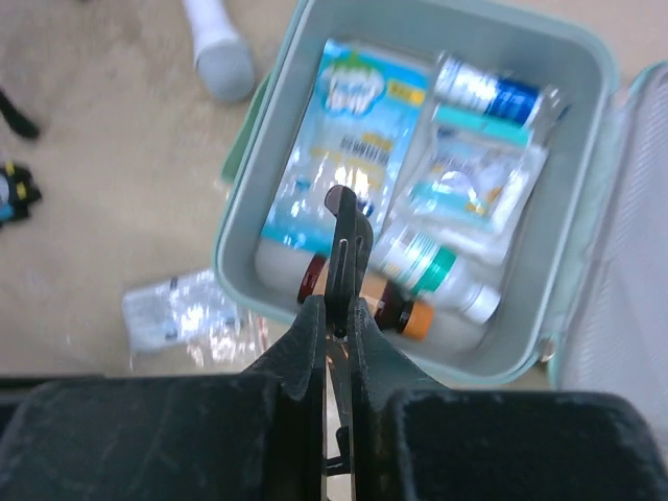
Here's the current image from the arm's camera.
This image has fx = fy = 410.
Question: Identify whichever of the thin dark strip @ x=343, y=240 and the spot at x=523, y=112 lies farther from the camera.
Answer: the spot at x=523, y=112

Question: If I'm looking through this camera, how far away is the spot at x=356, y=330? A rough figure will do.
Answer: around 107mm

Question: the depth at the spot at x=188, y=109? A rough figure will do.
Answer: around 373mm

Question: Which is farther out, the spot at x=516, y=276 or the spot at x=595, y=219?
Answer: the spot at x=516, y=276

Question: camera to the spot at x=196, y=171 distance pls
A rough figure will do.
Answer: around 367mm

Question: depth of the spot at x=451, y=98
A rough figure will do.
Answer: around 332mm

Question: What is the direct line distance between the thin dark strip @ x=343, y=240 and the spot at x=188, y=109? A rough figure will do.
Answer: around 299mm

